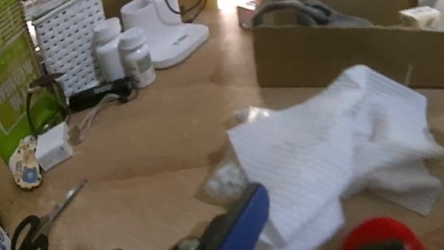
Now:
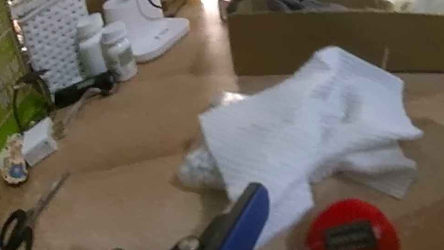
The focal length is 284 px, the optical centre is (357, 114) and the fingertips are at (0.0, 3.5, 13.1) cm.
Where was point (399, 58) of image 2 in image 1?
[422, 75]
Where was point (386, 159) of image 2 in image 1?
[412, 177]
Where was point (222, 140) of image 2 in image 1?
[254, 157]
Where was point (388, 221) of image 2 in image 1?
[416, 239]
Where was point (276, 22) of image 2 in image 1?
[304, 36]
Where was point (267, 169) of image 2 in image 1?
[300, 185]
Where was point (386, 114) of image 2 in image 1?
[410, 131]
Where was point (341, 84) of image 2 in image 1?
[369, 103]
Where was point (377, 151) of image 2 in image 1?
[404, 169]
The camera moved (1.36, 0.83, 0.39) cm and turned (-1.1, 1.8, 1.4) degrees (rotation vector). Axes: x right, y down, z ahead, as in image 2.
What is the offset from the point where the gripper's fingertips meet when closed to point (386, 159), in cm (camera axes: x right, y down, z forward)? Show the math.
In image 1: (412, 177)
Lens distortion: too large to triangulate
Depth by eye ≈ 18.4 cm
Right of the camera = (x - centre x) · depth / focal length = (386 - 357) · 18.4 / 284 = 1.9 cm
Down from the camera = (y - centre y) · depth / focal length = (159 - 114) · 18.4 / 284 = 2.9 cm
From the fingertips = (right, down, depth) - fingertips = (1.9, 2.9, 18.4) - (0.0, 3.5, 13.1) = (1.9, -0.6, 5.3) cm
Between the fingers? no
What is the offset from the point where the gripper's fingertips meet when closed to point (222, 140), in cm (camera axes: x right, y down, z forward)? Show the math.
In image 1: (254, 157)
Lens distortion: too large to triangulate
Depth by eye ≈ 15.1 cm
Right of the camera ≈ -7.8 cm
Down from the camera ≈ 1.5 cm
From the fingertips = (right, down, depth) - fingertips = (-7.8, 1.5, 15.1) - (0.0, 3.5, 13.1) = (-7.8, -2.0, 2.0) cm
Between the fingers? no
